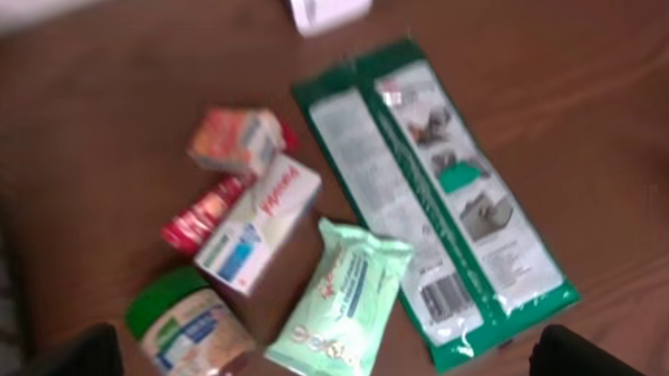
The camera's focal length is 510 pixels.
the spot at column 368, row 89 distance to camera: 49.9 cm
z offset the spot at column 430, row 70 from the spot at column 137, row 327: 13.8 cm
the spot at column 58, row 115 z distance from camera: 49.9 cm
the spot at column 103, row 153 z distance from camera: 48.6 cm
distance camera to the spot at column 370, row 118: 48.2 cm
measured depth of the spot at column 646, row 292: 44.1 cm
